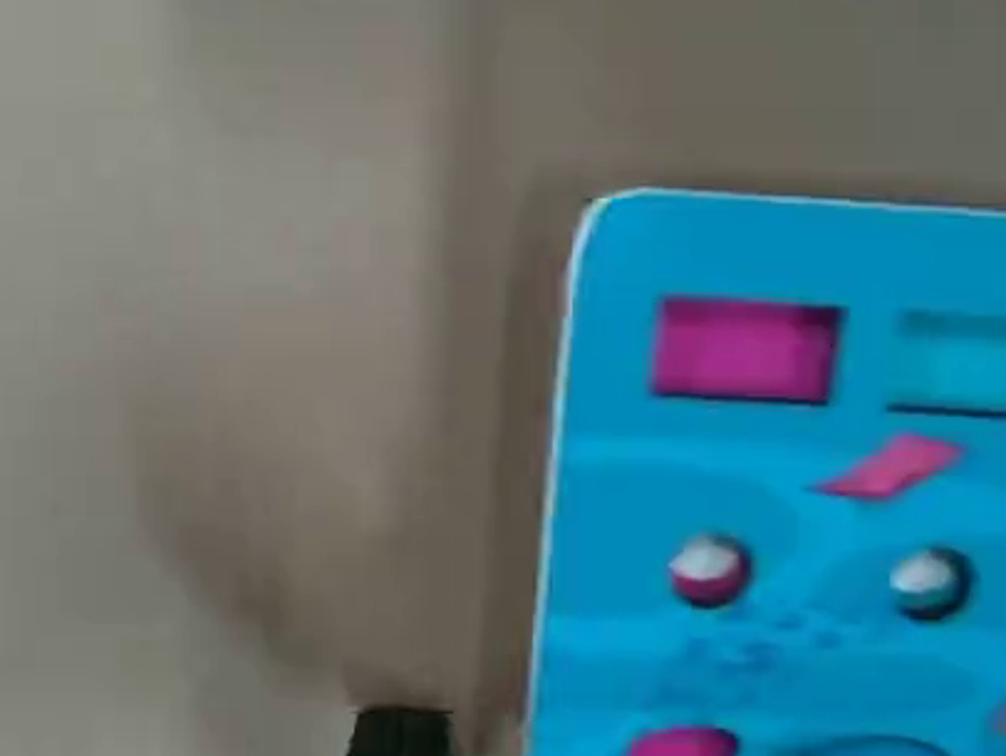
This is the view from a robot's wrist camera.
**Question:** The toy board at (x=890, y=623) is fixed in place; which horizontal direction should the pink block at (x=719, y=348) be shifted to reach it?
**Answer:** right

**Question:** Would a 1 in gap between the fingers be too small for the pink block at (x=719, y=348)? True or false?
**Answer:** false

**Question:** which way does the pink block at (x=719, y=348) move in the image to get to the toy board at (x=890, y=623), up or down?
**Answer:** down

